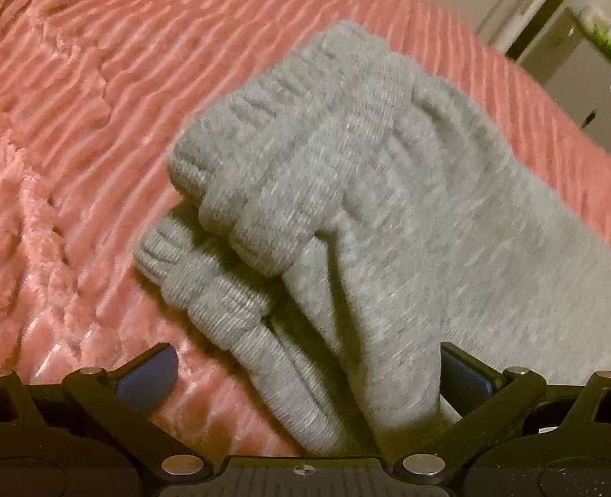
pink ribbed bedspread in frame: Yep.
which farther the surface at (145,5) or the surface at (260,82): The surface at (145,5).
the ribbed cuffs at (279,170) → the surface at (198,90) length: 120 mm.
